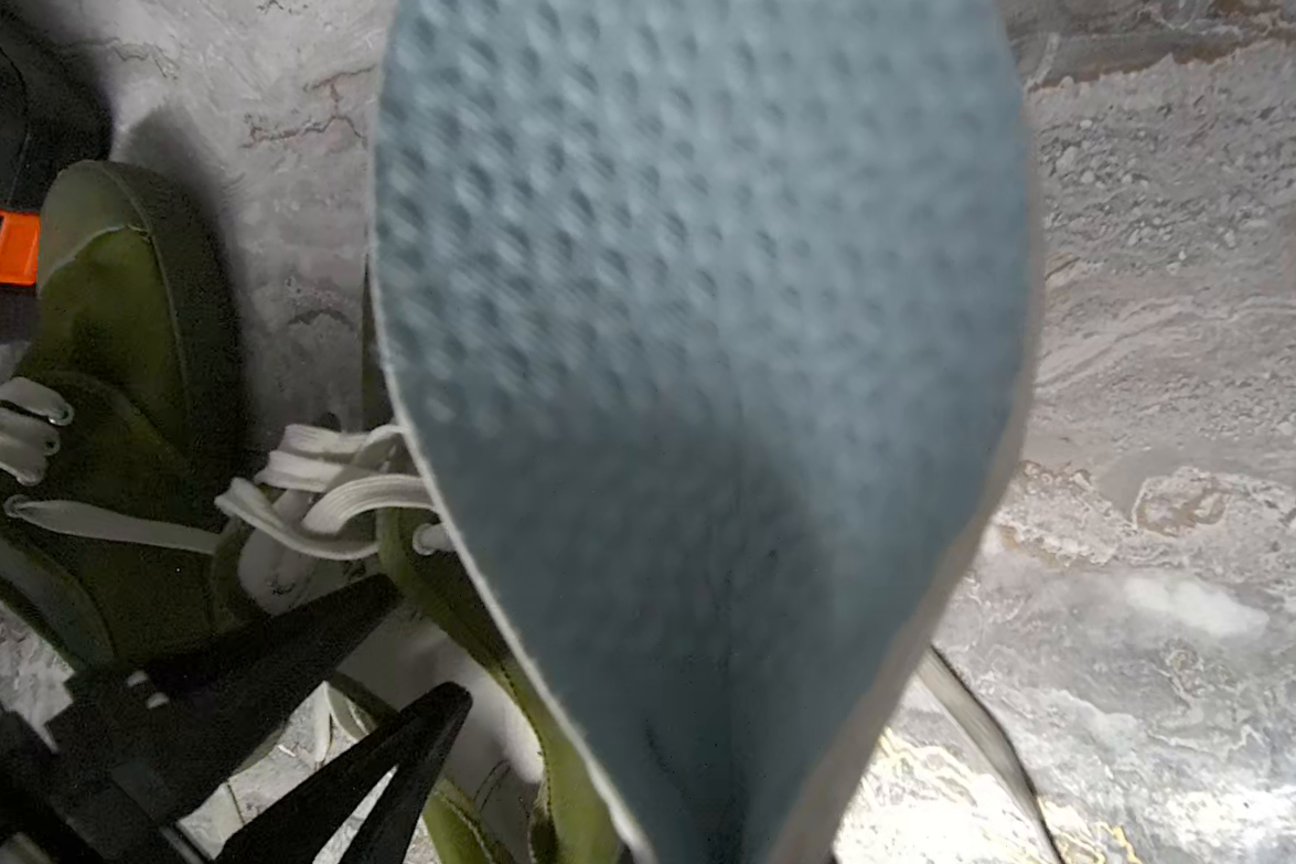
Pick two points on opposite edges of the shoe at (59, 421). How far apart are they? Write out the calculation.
Actual size ~ 18.9 cm
Edges: (53, 646), (67, 169)
Size in the image = sqrt((67 - 53)**2 + (646 - 169)**2) = 477 px
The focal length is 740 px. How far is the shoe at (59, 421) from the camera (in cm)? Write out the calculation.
Distance from the camera = focal length * actual size / size in the image = 740 * 18.9 / 477 = 29.3 cm
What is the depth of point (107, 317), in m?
0.306
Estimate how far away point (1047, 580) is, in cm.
21.5
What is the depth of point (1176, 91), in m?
0.195
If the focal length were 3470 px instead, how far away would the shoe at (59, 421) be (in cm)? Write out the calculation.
Distance from the camera = focal length * actual size / size in the image = 3470 * 18.9 / 477 = 137.5 cm
